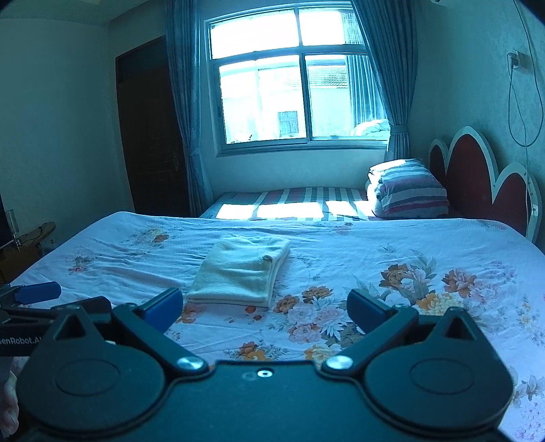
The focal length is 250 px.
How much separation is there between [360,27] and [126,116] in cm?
255.7

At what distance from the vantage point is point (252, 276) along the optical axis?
0.529 metres

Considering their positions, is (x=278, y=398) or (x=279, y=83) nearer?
(x=278, y=398)

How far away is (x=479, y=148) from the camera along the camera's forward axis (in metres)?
1.051

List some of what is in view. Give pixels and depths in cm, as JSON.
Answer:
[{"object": "dark door", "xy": [153, 135], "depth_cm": 237.4}]

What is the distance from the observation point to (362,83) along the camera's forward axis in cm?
189.5

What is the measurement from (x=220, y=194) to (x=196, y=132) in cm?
66.0

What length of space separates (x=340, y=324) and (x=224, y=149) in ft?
7.431

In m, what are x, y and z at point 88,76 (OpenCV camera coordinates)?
(-1.953, -1.703, 1.858)

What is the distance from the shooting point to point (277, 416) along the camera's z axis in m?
0.042

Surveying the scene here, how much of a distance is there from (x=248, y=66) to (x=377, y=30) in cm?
123.7

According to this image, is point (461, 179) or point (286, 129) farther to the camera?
point (286, 129)

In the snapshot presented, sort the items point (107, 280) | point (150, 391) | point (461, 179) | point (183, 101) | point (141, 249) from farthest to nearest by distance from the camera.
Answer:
point (183, 101), point (461, 179), point (141, 249), point (107, 280), point (150, 391)

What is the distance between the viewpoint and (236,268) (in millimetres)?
569

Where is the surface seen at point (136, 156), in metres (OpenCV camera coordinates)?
(-1.472, -0.858, 2.517)

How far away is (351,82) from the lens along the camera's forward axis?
191.4 centimetres

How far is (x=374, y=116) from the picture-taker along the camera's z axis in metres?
1.992

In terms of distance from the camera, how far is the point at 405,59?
1.553 meters
